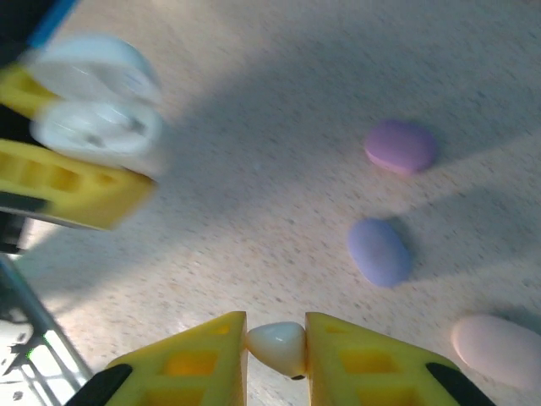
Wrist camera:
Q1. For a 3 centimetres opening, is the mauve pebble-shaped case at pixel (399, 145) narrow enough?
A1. No.

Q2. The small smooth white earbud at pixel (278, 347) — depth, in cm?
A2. 8.5 centimetres.

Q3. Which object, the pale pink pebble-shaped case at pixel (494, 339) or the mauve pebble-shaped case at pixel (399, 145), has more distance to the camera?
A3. The mauve pebble-shaped case.

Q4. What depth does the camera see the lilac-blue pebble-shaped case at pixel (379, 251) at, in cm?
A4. 26.4 centimetres.

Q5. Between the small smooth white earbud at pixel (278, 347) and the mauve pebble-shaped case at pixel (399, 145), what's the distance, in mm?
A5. 241 millimetres.

